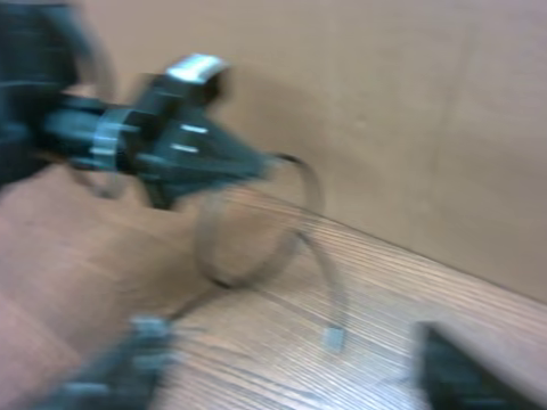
Depth of the point at (268, 57) from the viewer, in meters? Digits only.
=> 0.458
Please determine how far apart the point at (74, 199) and the point at (268, 57) are. Measure in meters. Digits only.
=> 0.538
Am I right that the point at (414, 90) is closer to the camera than the point at (372, 203), or not? Yes or no?
=> yes
What's the camera's distance to the point at (383, 140), in meters? Digits only.
=> 0.451
So is the point at (17, 313) further from the camera than 0.3 metres, would you say? Yes or no?
=> yes
Could you tell me how far apart the point at (414, 90) and the point at (383, 140) really are, in meters? Digits only.
=> 0.084
